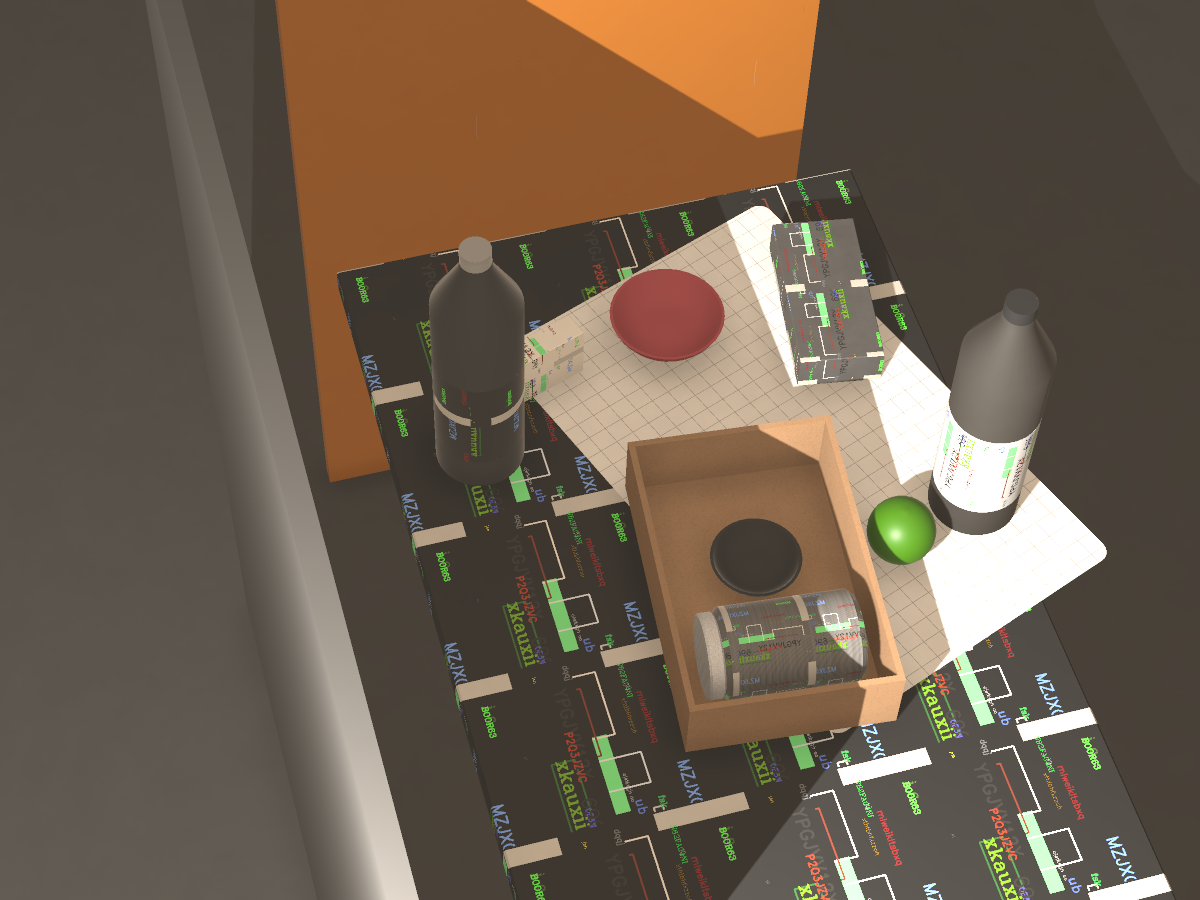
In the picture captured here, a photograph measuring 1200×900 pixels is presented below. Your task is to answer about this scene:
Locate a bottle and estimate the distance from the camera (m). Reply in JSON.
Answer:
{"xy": [478, 368], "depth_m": 2.370}

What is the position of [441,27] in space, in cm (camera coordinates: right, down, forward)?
(-16.4, -43.8, 266.4)

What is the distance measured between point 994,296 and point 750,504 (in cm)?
105.9

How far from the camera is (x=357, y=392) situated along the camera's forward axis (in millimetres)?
3131

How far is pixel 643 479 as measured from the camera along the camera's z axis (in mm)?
2515

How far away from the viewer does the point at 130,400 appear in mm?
3334

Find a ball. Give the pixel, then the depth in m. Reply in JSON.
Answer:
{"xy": [901, 530], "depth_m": 2.435}

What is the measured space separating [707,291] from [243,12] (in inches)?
53.30

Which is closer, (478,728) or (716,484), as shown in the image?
(478,728)

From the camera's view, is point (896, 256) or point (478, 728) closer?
point (478, 728)

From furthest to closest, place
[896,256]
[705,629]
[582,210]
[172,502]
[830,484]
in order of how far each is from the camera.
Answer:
[896,256] > [172,502] > [582,210] > [830,484] > [705,629]

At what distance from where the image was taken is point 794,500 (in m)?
2.522

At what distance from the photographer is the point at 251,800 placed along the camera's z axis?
3006 millimetres

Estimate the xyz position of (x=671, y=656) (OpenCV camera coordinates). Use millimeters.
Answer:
(66, 190, 2368)

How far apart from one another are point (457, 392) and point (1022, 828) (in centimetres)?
65.6

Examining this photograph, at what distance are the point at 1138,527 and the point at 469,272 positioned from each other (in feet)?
4.178

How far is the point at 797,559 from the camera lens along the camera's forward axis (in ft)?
8.070

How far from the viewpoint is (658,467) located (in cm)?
250.3

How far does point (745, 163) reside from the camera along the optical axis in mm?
2983
